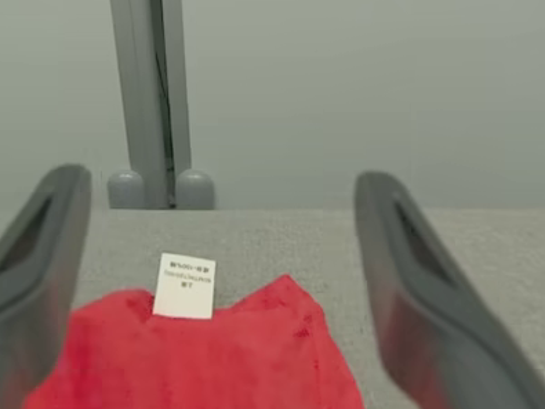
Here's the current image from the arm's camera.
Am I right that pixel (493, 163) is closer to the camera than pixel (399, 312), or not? No.
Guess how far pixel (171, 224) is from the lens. 38 cm.
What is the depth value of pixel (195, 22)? 60 cm.
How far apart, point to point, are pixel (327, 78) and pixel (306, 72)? 2 cm.
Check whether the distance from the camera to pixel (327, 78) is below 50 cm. No.
